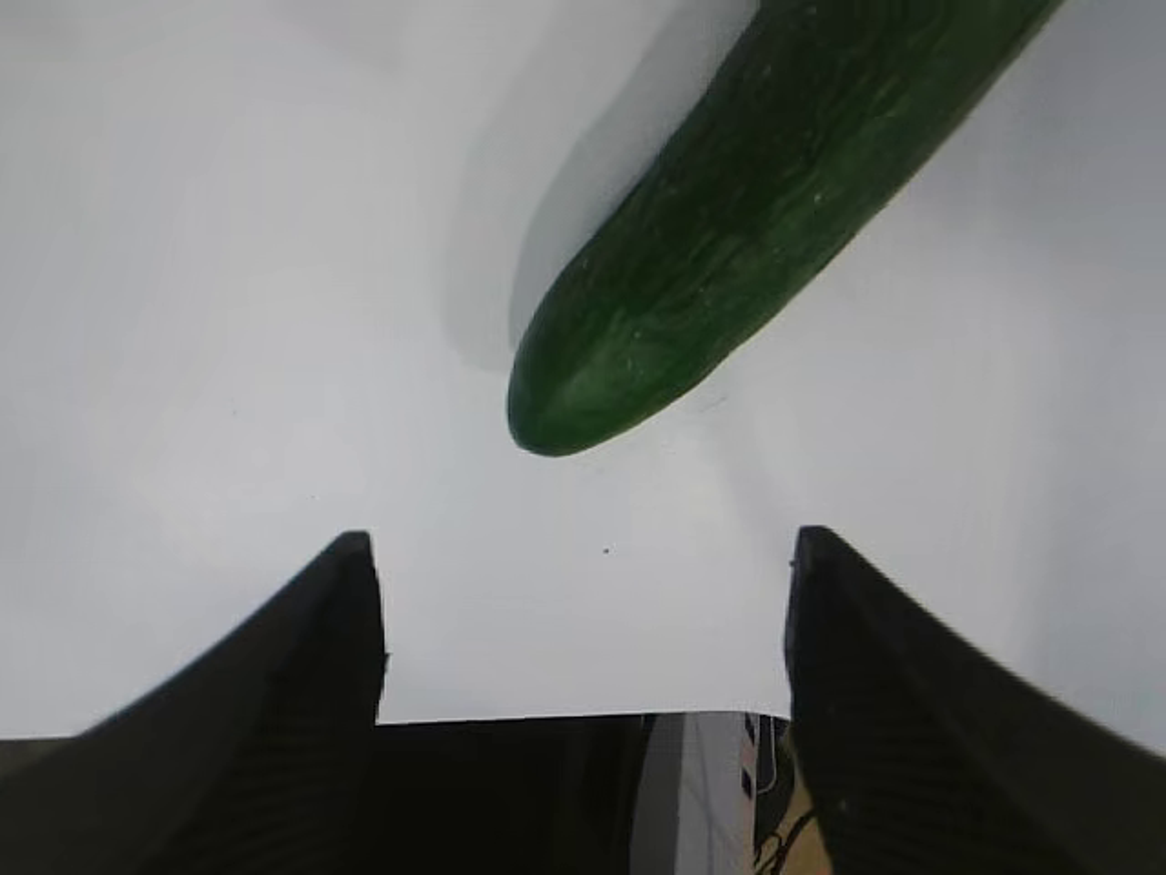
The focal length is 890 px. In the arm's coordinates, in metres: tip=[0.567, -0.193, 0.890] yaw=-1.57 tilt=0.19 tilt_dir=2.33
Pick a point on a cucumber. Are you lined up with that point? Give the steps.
Cucumber: at (766, 203)
Spot straight below the gripper: (616, 367)
Error right in the picture ≈ 0.025 m
Error up in the picture ≈ 0.034 m
Picture right, in the arm's axes = (cos(yaw), sin(yaw)) = (cos(-1.57), sin(-1.57)) = (0.001, -1.000)
Picture up, in the arm's axes = (-sin(yaw), cos(yaw)) = (1.000, 0.001)
Move = error right × picture right + error up × picture up = 0.025 × (0.001, -1.000) + 0.034 × (1.000, 0.001) = (0.034, -0.025) m
Target = tip + move = (0.567, -0.193) + (0.034, -0.025) = (0.601, -0.218) m
Length of the move = √(0.034² + (-0.025)²) = 0.042 m
Lined up (within 0.02 m)? 0.042 ≥ 0.02, so no
